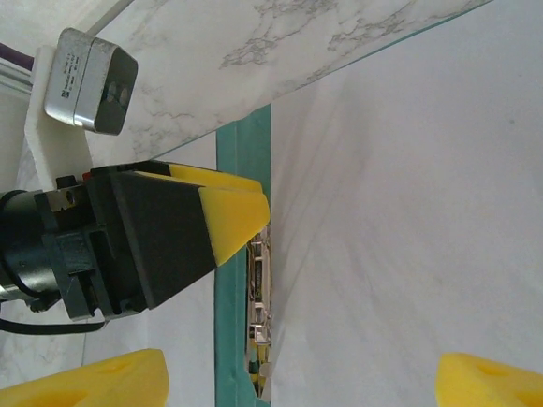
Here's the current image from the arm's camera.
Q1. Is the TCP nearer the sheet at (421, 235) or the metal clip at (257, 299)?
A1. sheet

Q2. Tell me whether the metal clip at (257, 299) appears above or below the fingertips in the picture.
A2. above

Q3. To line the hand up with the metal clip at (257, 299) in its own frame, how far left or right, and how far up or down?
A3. left 1.1 inches, then down 2.6 inches

